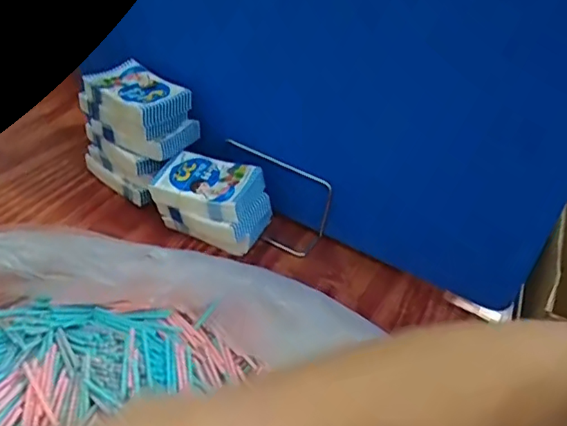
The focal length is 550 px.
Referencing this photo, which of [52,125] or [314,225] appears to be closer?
[314,225]

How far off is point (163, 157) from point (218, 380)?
27.6cm

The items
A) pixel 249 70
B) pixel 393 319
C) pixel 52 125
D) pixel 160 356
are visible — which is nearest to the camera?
pixel 160 356

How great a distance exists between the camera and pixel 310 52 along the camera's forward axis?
0.53 metres

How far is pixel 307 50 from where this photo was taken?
531 mm

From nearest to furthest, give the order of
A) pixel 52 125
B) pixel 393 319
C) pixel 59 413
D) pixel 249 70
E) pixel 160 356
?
pixel 59 413, pixel 160 356, pixel 393 319, pixel 249 70, pixel 52 125

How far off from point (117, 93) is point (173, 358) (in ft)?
1.00

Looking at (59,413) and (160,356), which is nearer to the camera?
(59,413)

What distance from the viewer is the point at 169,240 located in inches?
24.74

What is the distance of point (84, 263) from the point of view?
1.458ft

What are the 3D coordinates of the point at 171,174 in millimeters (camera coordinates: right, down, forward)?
(-123, -42, 608)

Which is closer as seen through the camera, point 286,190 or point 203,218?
point 203,218

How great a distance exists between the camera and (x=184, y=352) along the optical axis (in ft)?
1.49

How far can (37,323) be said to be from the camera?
467 millimetres

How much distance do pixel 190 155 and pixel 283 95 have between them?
0.13 meters

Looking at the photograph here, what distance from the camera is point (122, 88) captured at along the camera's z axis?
621mm

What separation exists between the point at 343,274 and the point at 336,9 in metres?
0.28

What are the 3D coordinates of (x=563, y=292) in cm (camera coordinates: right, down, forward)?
(45.1, 12.8, 89.0)

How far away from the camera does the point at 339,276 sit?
0.60 m

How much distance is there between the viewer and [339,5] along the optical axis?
0.46 m

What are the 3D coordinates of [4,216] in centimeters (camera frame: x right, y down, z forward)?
(-31.2, 0.4, 61.6)

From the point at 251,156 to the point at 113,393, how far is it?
1.065ft

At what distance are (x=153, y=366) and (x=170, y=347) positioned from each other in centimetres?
2.4
